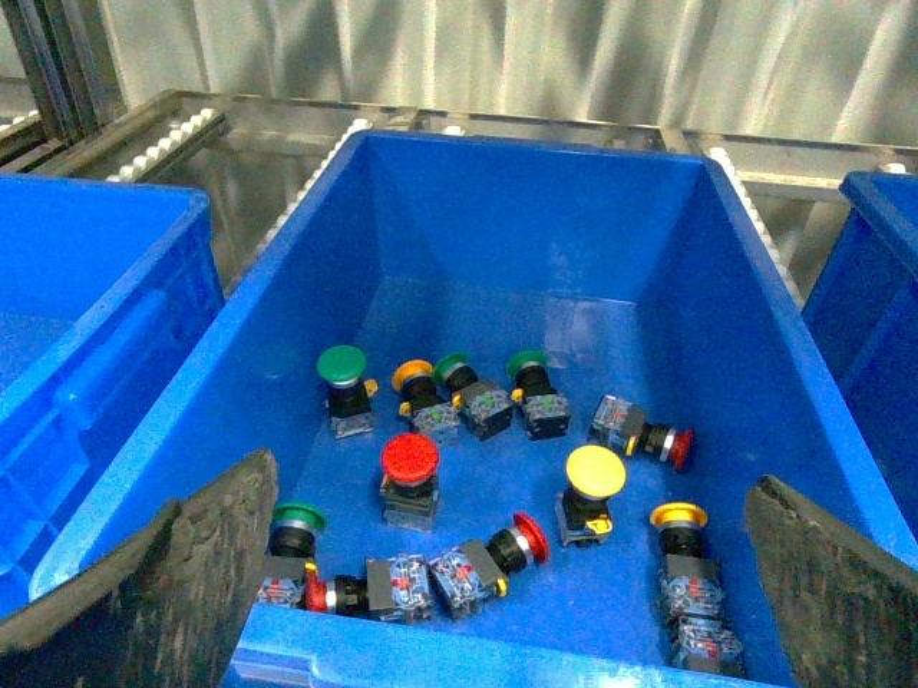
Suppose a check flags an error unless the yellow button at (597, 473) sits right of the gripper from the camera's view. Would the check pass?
yes
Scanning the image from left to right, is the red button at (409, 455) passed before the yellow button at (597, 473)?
yes
